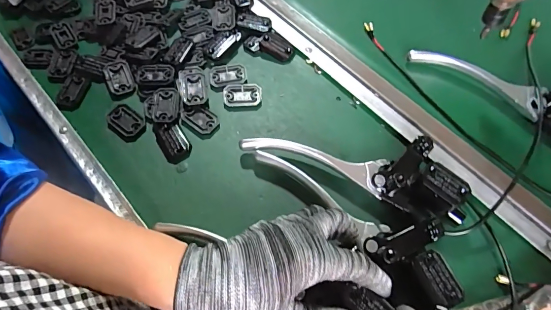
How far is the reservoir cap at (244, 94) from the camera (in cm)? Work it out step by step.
Opposite edges: (222, 96), (261, 94)
Real size ≈ 4.3 cm
Size in pixels = √((261 - 222)² + (96 - 94)²) = 39 px
Focal length ≈ 350 px
Depth = focal length · real size / size in pixels = 350 · 4.3 / 39 = 38.6 cm
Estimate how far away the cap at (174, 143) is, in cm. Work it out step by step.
Opposite edges: (155, 123), (178, 163)
Real size ≈ 4.8 cm
Size in pixels = √((178 - 155)² + (163 - 123)²) = 46 px
Depth = focal length · real size / size in pixels = 350 · 4.8 / 46 = 36.5 cm
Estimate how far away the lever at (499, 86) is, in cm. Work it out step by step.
Opposite edges: (410, 49), (537, 112)
Real size ≈ 15.0 cm
Size in pixels = √((537 - 410)² + (112 - 49)²) = 142 px
Depth = focal length · real size / size in pixels = 350 · 15.0 / 142 = 37.0 cm
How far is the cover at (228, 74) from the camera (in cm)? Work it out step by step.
Opposite edges: (209, 78), (246, 72)
Real size ≈ 4.3 cm
Size in pixels = √((246 - 209)² + (78 - 72)²) = 37 px
Depth = focal length · real size / size in pixels = 350 · 4.3 / 37 = 40.7 cm
